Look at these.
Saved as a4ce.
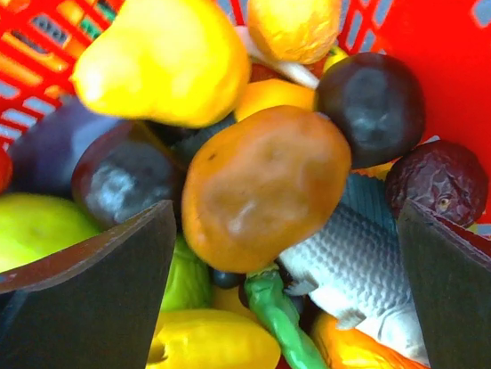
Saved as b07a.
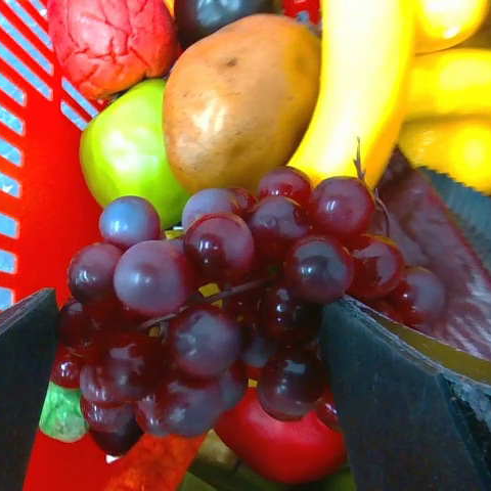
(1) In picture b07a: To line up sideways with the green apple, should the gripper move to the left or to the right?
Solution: left
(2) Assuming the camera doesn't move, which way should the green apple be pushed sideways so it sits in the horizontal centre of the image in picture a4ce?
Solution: right
